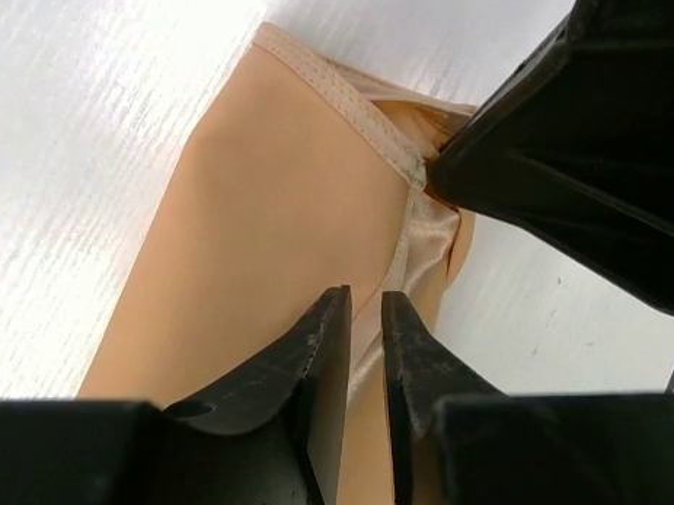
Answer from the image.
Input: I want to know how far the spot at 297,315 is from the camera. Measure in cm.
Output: Looks like 17.2 cm.
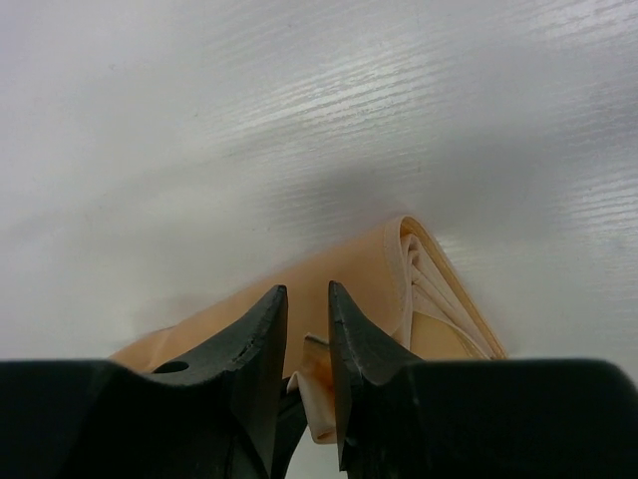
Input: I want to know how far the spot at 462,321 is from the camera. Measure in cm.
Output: Looks like 18.3 cm.
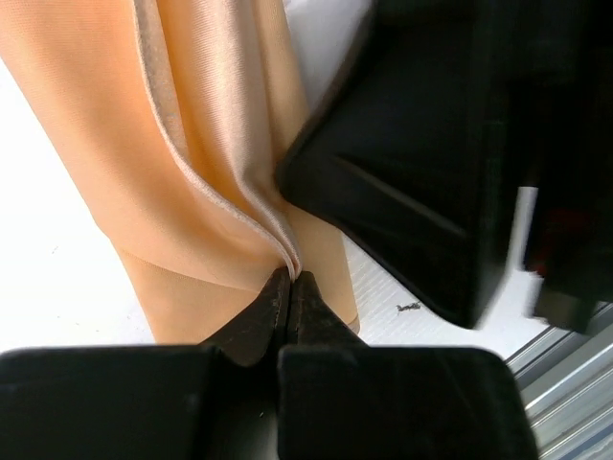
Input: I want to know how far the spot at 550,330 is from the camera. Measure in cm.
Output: Looks like 20.4 cm.
